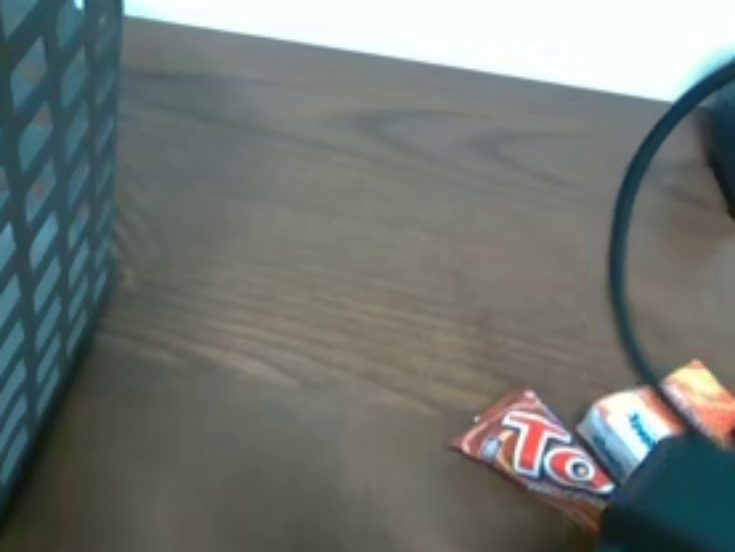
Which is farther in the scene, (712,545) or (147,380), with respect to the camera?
(147,380)

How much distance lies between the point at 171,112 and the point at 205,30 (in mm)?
116

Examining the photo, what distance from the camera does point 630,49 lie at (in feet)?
2.226

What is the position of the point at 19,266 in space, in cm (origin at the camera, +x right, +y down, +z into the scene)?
(-12.0, -0.3, 28.5)

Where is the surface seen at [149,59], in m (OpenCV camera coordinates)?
(-0.166, -0.163, 0.650)

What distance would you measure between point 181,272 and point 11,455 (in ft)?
0.590

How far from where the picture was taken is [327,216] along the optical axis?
548mm

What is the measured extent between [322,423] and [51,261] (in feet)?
0.560

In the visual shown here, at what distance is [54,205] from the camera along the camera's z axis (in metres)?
0.305

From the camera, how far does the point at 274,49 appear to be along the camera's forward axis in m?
0.683

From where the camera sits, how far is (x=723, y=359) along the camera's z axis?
1.670 feet

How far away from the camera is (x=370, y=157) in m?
0.597

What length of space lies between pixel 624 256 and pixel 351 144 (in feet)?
0.631

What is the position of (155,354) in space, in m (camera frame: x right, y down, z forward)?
(-0.114, 0.042, 0.449)

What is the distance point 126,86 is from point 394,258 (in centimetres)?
24.9

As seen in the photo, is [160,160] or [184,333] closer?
[184,333]

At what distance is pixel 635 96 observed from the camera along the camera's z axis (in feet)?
2.287

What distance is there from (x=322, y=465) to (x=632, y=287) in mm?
233

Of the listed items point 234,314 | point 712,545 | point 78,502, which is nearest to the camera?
point 712,545

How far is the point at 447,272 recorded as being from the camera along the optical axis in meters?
0.527

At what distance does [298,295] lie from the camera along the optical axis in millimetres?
495

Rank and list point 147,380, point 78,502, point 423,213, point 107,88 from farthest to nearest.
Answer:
point 423,213 > point 147,380 > point 78,502 > point 107,88

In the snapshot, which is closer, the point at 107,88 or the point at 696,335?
the point at 107,88
